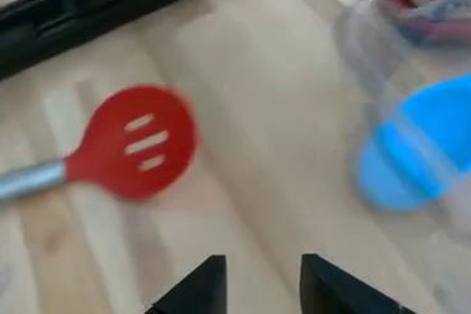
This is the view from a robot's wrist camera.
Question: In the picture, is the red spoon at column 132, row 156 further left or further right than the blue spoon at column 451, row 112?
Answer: left

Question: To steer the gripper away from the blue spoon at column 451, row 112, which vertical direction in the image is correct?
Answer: down

